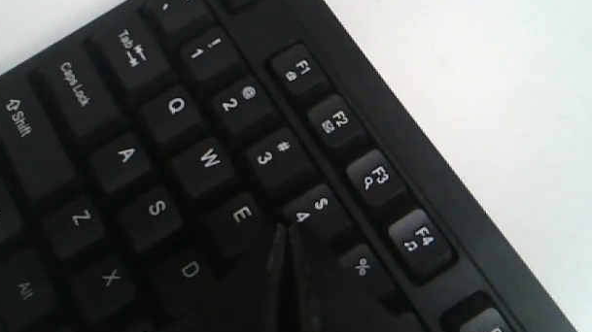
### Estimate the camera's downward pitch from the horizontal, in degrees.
77

